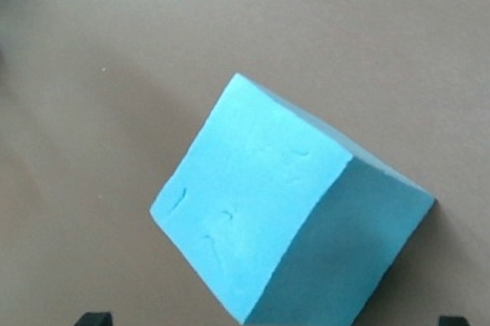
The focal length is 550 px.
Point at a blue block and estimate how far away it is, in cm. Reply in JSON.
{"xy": [289, 218], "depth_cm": 16.4}
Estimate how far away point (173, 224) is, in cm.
19.1
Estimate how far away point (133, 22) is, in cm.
36.4
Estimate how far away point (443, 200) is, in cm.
20.3
